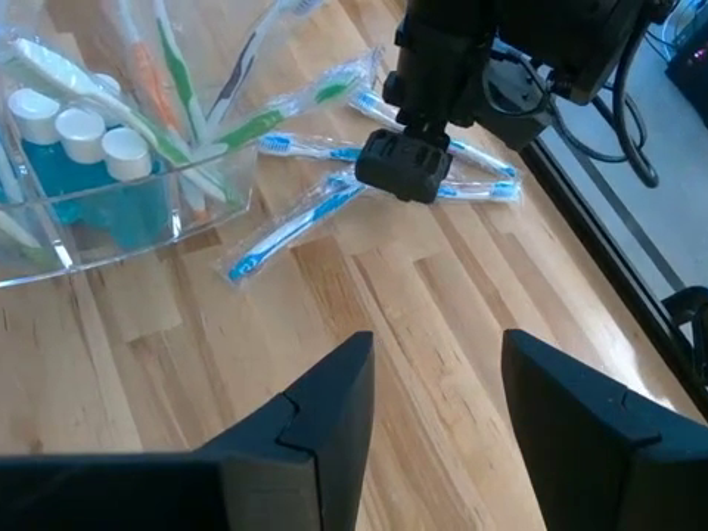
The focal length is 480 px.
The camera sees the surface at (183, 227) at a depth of thirty-five centimetres.
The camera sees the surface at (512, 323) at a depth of thirty-nine centimetres.
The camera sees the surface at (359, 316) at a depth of thirty-six centimetres.
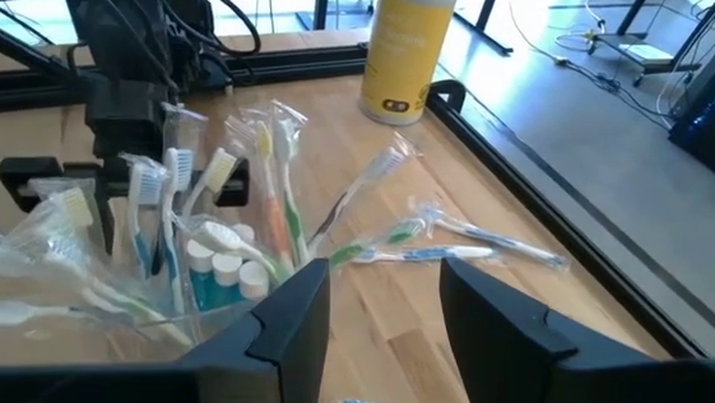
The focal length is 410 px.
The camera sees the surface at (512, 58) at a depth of three hundred three centimetres.
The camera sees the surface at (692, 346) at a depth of forty-two centimetres.
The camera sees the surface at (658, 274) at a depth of one hundred seventy-two centimetres.
